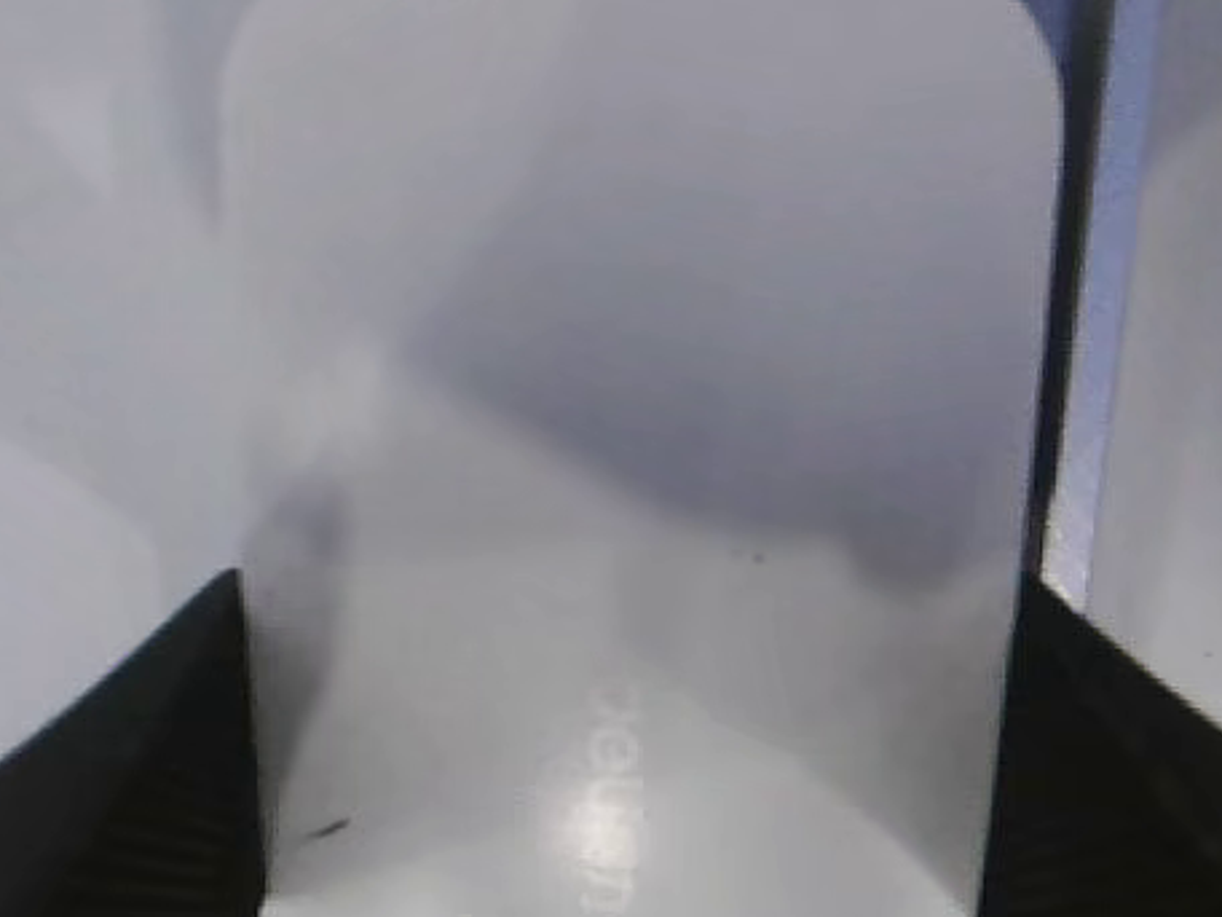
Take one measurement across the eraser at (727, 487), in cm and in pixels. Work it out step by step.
True span ≈ 5.8 cm
Endpoints: (253, 487), (1025, 487)
Span in pixels = 1025 − 253 = 772 px
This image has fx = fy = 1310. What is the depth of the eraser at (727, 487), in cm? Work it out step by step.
Depth = focal length × true span / span in pixels = 1310 × 5.8 / 772 = 9.8 cm
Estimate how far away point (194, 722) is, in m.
0.09
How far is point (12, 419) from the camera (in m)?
0.14
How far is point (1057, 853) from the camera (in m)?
0.09
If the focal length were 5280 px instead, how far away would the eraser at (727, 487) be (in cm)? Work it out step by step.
Depth = focal length × true span / span in pixels = 5280 × 5.8 / 772 = 39.7 cm
